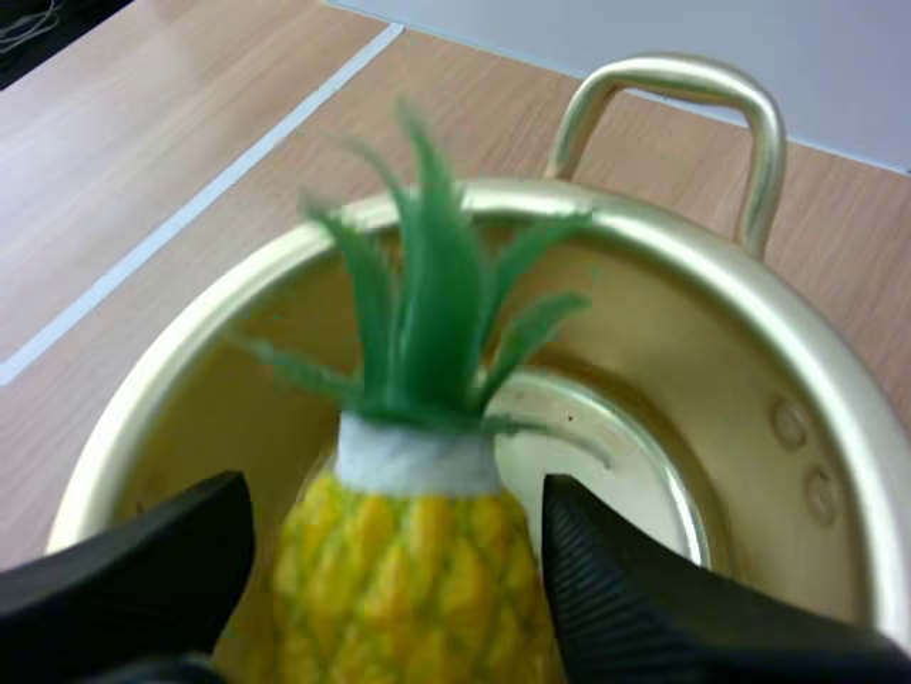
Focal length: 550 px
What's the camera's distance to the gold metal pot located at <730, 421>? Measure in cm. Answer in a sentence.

The gold metal pot located at <730, 421> lies at roughly 13cm from the camera.

